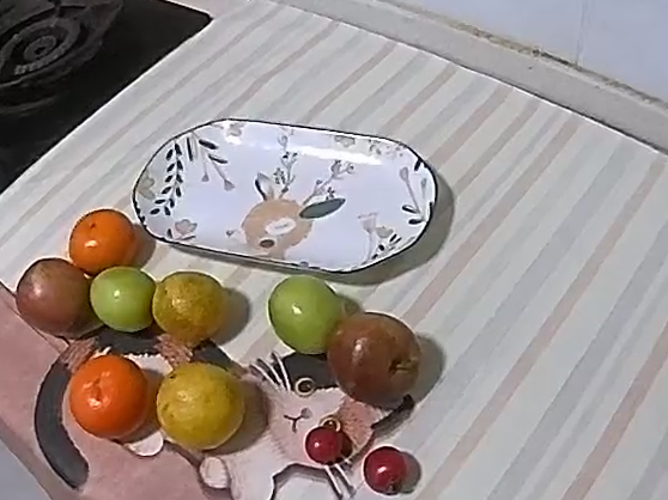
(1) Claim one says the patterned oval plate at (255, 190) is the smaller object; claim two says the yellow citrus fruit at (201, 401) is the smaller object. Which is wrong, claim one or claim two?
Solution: claim one
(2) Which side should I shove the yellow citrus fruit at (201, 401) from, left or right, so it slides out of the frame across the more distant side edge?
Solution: left
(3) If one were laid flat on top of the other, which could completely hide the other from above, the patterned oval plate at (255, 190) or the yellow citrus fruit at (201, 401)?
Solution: the patterned oval plate
